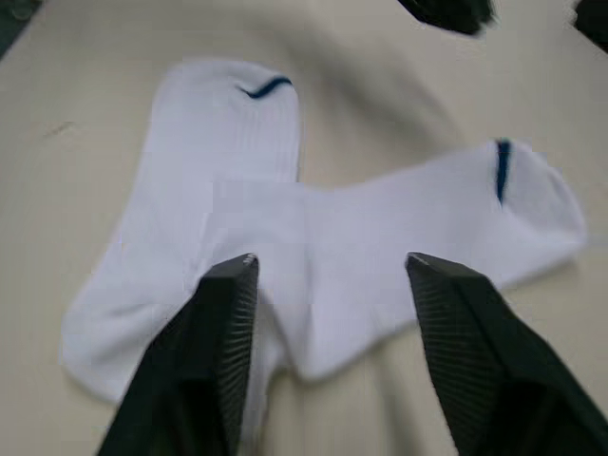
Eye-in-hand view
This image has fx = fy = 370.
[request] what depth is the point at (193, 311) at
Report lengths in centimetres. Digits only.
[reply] 7.1
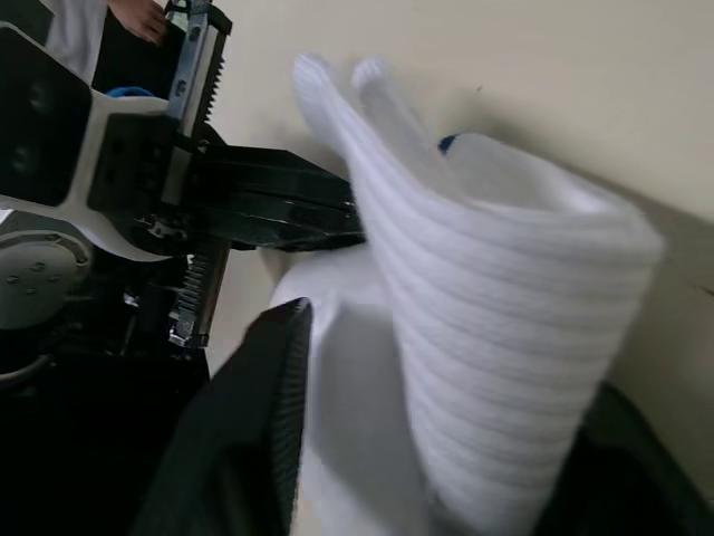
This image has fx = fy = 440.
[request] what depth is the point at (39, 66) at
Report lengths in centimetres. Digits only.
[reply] 12.1
